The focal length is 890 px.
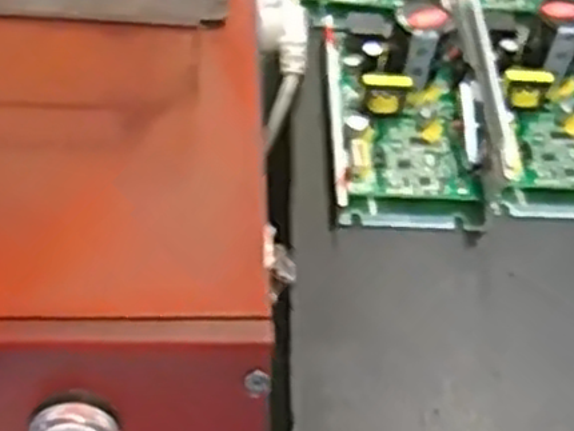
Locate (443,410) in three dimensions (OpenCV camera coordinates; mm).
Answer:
(66, 81, 379)

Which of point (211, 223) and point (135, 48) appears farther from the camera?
point (135, 48)

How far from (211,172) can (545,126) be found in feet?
0.671

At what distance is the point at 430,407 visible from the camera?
0.379 meters

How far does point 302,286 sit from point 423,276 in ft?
0.187

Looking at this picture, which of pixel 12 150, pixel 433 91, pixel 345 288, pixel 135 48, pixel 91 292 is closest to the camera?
pixel 91 292

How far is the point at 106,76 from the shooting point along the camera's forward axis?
0.352m

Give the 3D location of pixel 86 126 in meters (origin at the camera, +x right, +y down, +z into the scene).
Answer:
(-0.076, -0.034, 0.336)

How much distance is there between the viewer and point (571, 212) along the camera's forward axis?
1.445 ft

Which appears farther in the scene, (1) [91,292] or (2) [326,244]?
(2) [326,244]

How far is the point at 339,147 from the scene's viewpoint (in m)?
0.429

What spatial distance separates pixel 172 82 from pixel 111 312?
104mm

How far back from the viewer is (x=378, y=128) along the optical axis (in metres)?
0.442

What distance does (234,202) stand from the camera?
1.062 ft

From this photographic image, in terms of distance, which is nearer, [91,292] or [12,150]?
[91,292]

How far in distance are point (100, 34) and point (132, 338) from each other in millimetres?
140

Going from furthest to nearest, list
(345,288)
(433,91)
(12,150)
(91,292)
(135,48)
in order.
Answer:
(433,91), (345,288), (135,48), (12,150), (91,292)

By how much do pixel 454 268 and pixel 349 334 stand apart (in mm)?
63

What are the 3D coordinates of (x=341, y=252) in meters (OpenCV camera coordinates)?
(0.025, 0.017, 0.416)

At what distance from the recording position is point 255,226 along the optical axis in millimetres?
319

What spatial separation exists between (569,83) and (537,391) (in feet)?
0.571

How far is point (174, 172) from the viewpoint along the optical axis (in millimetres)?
330

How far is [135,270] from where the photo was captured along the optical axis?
304mm
